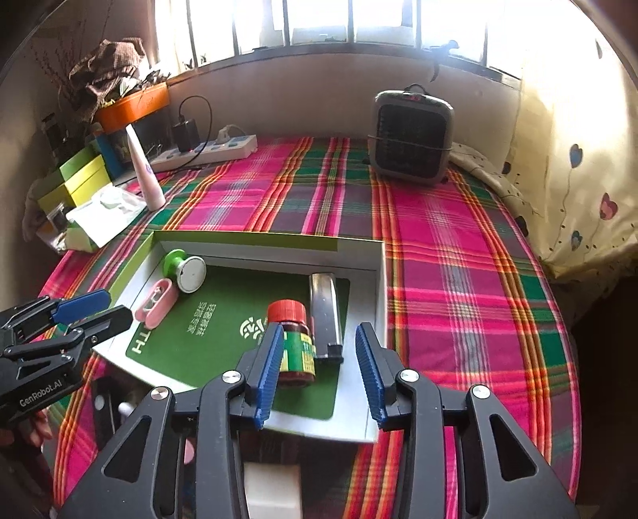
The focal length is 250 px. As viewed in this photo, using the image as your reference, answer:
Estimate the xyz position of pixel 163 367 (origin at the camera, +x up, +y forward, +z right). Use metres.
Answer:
(-0.081, 0.158, -0.124)

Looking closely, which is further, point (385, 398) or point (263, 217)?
point (263, 217)

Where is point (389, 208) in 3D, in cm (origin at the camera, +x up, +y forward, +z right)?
(7.1, 28.3, 8.7)

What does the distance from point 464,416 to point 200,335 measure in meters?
0.187

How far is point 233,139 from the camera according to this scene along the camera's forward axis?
439 millimetres

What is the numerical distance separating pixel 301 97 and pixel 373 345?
53.8 centimetres

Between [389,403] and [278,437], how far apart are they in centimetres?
10.0

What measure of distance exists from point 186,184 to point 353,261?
13.23 inches

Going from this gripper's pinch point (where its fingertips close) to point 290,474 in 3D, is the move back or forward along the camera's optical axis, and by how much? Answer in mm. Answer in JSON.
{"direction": "back", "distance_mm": 30}

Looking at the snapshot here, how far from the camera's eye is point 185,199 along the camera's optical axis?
331 mm

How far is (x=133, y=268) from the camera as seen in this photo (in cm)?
20.0

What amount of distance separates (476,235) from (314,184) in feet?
0.746

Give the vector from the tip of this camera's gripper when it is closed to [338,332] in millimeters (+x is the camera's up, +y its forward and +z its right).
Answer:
(-8, 38, 14)

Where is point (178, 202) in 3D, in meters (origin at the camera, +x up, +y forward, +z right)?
(0.102, 0.329, -0.215)

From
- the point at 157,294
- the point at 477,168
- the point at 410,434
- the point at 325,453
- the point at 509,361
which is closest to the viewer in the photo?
the point at 410,434

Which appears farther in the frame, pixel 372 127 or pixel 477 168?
pixel 477 168

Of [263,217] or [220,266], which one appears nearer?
[220,266]

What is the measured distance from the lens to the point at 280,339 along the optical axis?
10.9cm

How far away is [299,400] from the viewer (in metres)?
0.146

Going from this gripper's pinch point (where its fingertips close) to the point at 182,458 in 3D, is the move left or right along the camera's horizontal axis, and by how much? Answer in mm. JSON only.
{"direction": "left", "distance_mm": 45}

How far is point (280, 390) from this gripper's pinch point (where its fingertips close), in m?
0.057

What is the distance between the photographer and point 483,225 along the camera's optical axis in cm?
26.3

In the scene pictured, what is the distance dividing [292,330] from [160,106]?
2.374 feet

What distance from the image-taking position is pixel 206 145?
443mm

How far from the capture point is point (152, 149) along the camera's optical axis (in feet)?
1.730

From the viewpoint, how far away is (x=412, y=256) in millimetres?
229

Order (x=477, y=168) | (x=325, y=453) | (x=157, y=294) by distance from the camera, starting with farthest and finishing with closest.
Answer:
(x=477, y=168) → (x=157, y=294) → (x=325, y=453)
